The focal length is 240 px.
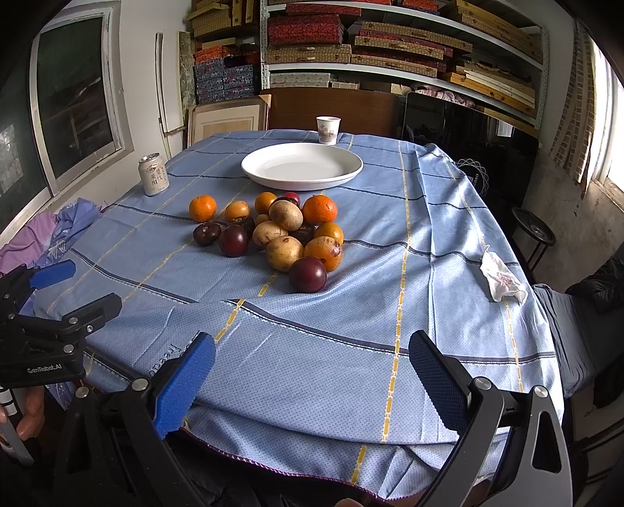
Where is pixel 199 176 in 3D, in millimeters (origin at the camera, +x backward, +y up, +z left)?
(-505, 217, 276)

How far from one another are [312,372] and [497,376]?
193 millimetres

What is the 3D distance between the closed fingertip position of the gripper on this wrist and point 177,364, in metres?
0.075

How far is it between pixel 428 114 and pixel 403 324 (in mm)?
1371

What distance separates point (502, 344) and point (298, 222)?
0.949ft

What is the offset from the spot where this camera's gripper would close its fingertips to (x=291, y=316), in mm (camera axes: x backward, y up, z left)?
(-99, -13, 23)

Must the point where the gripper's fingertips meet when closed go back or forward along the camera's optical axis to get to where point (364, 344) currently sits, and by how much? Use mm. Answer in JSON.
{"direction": "forward", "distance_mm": 82}

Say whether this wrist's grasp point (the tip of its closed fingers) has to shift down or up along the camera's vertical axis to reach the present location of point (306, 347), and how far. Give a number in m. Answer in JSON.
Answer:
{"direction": "down", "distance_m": 0.035}

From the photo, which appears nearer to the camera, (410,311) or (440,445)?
(440,445)

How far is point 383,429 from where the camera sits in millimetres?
149

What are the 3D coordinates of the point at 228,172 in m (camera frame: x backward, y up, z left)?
(-0.512, 0.220, 0.201)

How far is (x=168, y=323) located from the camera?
0.646ft

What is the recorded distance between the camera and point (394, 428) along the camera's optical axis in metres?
0.150

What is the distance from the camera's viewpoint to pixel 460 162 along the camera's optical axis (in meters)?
1.181

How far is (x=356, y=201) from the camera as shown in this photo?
41.2 centimetres

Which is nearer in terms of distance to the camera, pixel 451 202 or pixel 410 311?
pixel 410 311

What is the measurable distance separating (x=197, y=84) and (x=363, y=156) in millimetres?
1658

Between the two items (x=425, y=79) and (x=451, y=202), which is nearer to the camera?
(x=451, y=202)

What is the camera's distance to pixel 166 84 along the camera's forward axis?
3.474 ft

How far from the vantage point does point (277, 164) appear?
52.2 centimetres

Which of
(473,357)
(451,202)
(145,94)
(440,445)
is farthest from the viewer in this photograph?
(145,94)

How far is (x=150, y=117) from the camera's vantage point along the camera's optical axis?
108.8 centimetres

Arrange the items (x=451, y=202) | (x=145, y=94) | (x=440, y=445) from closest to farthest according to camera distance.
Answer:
(x=440, y=445) → (x=451, y=202) → (x=145, y=94)

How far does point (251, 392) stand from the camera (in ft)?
0.527

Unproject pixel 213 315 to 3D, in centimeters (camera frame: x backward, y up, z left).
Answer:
(-20.7, -4.7, 9.4)

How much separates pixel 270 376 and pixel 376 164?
1.807ft

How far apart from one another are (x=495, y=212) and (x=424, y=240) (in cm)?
147.0
